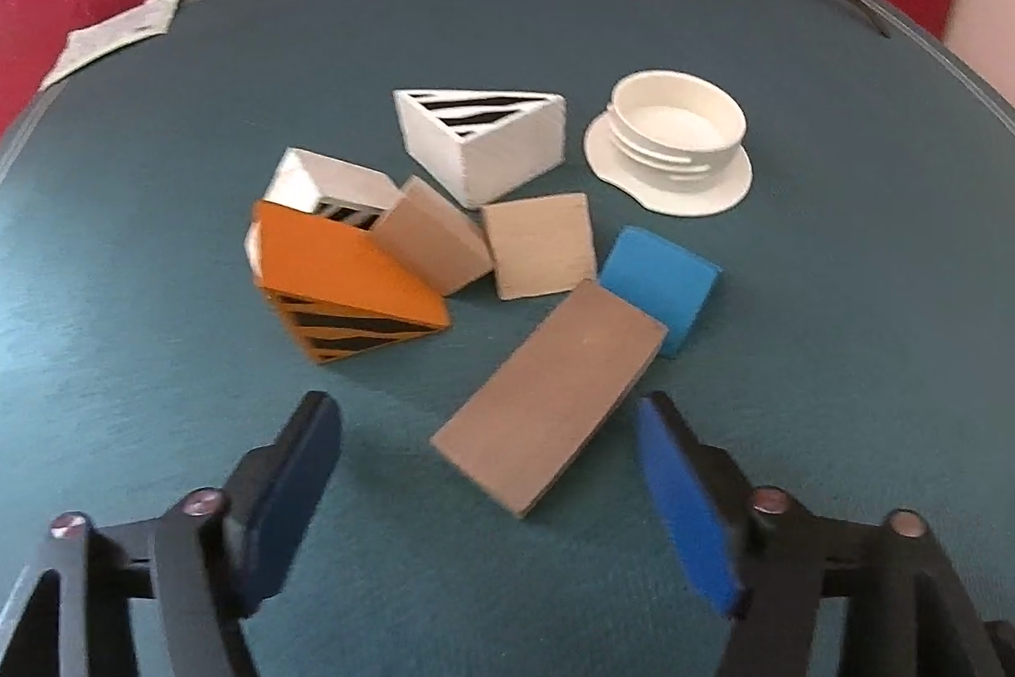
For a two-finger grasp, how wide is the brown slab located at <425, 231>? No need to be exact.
2 centimetres
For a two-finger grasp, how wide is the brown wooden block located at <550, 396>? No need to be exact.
3 centimetres
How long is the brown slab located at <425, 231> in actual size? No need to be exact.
3 centimetres
